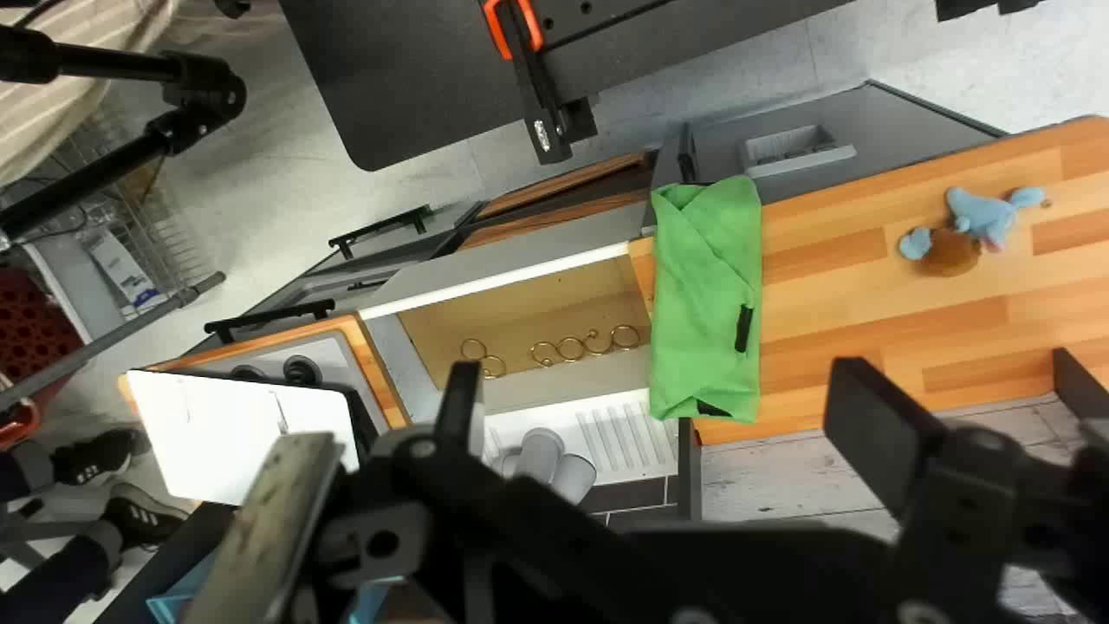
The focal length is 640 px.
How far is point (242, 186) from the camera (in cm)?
141.1
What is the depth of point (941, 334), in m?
0.59
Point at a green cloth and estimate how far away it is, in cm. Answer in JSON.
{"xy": [710, 215], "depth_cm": 58.6}
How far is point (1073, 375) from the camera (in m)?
0.55
